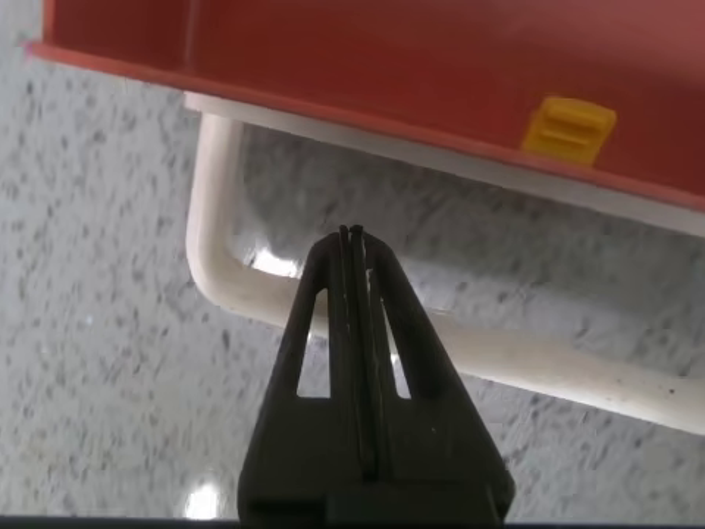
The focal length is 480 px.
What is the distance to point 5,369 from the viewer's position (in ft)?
0.58

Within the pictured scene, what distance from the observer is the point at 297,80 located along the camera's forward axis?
13.9 centimetres

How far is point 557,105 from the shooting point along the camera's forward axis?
135 millimetres

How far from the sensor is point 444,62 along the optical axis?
0.14 m

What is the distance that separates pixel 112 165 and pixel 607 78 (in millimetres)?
150

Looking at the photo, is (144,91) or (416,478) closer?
(416,478)

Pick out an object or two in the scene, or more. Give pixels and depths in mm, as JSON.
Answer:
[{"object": "white loop handle", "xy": [218, 222], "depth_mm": 149}, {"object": "yellow clip", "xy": [567, 128], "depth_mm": 133}]

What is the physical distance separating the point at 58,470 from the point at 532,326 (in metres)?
0.20

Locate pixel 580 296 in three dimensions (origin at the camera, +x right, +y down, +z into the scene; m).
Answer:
(0.073, 0.010, 0.159)

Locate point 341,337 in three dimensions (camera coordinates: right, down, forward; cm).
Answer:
(-0.2, 1.4, 9.1)

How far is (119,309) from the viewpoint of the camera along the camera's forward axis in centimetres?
16.6

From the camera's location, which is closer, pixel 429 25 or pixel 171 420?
pixel 429 25

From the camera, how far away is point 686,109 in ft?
0.46

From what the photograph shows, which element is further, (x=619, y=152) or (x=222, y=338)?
(x=222, y=338)

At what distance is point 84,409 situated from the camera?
0.18 metres

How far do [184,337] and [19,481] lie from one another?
0.373ft

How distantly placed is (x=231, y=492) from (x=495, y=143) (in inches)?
6.57

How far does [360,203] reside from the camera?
15.1 cm
